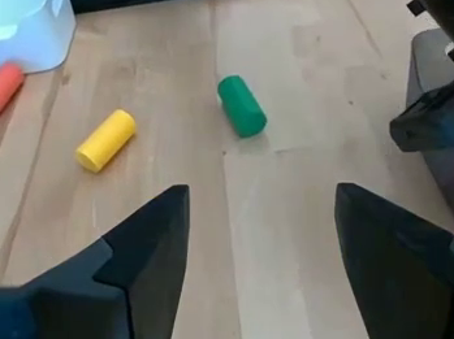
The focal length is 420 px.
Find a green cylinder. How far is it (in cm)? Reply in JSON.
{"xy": [240, 107], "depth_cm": 40.1}
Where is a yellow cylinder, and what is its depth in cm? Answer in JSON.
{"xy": [106, 139], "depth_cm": 39.7}
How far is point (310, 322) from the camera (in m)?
0.288
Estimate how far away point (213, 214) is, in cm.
35.6
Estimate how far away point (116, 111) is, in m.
0.419
